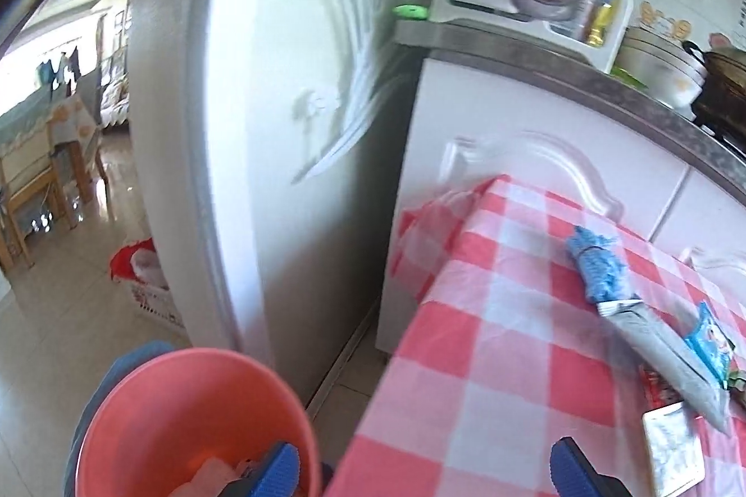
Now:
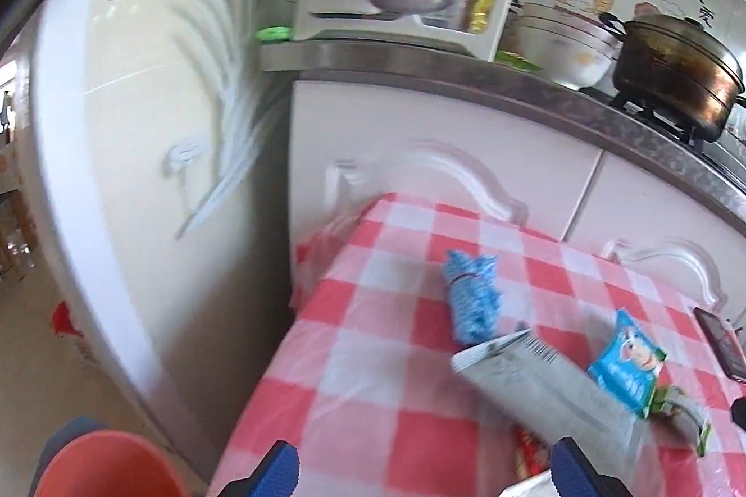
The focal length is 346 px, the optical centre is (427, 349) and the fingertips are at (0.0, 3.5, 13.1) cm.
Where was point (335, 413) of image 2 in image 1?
[500, 339]
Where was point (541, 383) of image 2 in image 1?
[660, 338]
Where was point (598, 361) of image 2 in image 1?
[691, 336]
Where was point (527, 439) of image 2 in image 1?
[652, 380]
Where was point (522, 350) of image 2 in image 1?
[642, 311]
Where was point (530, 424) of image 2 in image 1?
[657, 366]
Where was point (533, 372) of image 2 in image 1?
[654, 329]
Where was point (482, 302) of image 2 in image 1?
[612, 269]
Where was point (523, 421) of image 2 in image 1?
[652, 363]
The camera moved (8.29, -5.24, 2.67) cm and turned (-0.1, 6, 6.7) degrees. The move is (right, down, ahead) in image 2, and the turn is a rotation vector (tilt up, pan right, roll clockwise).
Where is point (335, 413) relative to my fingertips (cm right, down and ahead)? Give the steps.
Same point in image 1: (500, 339)
Lens distortion: small
Corrected for the turn = (500, 339) rotated by (0.1, -6, -6.7) degrees = (461, 332)
Shift in x = 461 − 335 = 126 px
Pixels from centre = 461 − 427 = 34 px
Depth = (focal length × move right − pixels from centre × move ahead) / shift = (346 × 8.29 − 34 × 2.67) / 126 = (2868.34 − 90.78) / 126 = 2777.56 / 126 = 22.0 cm
Right of the camera ≈ -6.1 cm
Down from the camera ≈ 4.2 cm
Offset = (right, down, depth) − fingertips = (-6.1, 4.2, 22.0) − (0.0, 3.5, 13.1) = (-6.1, 0.7, 8.9) cm
Would closing now pinch that exact spot? no
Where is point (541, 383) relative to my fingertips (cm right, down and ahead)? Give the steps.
Same point in image 1: (660, 338)
Lens distortion: too large to triangulate
Estimated depth ≈ 22.2 cm
Right of the camera ≈ 7.7 cm
Down from the camera ≈ 2.2 cm
Offset = (right, down, depth) − fingertips = (7.7, 2.2, 22.2) − (0.0, 3.5, 13.1) = (7.7, -1.3, 9.1) cm
Would closing now pinch that exact spot? no
